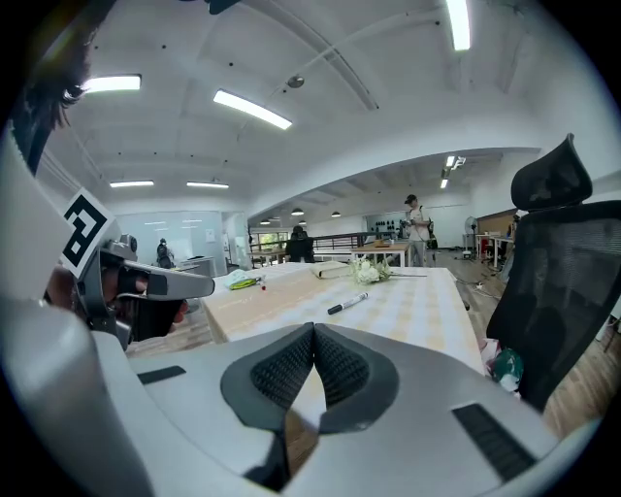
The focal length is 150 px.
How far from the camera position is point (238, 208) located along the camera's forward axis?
5146mm

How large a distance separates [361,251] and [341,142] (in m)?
2.536

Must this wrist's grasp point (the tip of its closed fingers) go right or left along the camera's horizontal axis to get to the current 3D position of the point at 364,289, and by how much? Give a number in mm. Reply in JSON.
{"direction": "right", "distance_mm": 191}

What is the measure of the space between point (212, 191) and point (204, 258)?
2.363m

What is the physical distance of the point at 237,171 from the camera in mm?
4469

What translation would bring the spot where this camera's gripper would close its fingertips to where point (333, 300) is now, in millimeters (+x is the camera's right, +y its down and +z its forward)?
(68, 98, 344)

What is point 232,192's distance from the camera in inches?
192.11

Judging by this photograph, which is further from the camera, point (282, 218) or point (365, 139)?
point (282, 218)

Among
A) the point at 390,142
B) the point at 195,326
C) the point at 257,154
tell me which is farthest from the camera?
the point at 257,154

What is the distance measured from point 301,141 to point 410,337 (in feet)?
14.771

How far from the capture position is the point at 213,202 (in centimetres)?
444.0

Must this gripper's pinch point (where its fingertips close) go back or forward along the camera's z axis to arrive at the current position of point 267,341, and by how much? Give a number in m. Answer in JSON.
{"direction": "back", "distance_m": 0.030}

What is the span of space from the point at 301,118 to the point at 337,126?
85.4cm

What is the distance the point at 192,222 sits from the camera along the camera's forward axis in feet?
13.137

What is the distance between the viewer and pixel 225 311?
413 millimetres

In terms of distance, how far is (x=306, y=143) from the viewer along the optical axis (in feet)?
10.874

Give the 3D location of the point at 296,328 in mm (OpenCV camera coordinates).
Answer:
(-12, 54, 97)

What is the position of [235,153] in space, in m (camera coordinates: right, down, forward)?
(-2.360, -2.981, 3.589)

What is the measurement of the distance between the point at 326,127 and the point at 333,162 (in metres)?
0.965

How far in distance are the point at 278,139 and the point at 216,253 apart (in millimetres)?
4225

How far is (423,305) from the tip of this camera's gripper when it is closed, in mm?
388

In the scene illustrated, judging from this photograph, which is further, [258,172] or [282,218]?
[282,218]

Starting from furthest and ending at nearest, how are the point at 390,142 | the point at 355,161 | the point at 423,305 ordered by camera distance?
the point at 355,161, the point at 390,142, the point at 423,305

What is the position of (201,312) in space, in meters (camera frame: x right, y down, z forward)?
(-1.983, 1.040, 2.102)

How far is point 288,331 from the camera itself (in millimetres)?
93

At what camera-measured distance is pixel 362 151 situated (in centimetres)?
257.0

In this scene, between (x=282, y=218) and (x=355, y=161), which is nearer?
(x=355, y=161)
